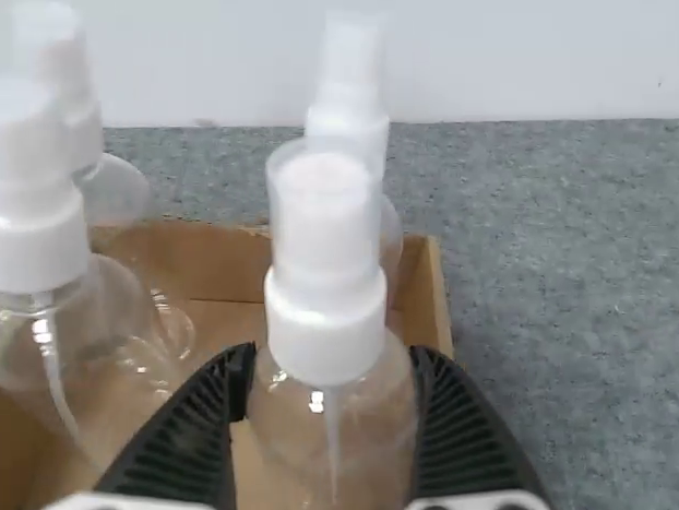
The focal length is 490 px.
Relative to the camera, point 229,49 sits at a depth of 43.2cm.
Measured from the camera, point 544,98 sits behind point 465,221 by 8.1cm.
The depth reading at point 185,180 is 44.0cm.
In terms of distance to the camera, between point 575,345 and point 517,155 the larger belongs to point 517,155.
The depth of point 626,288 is 34.3cm.
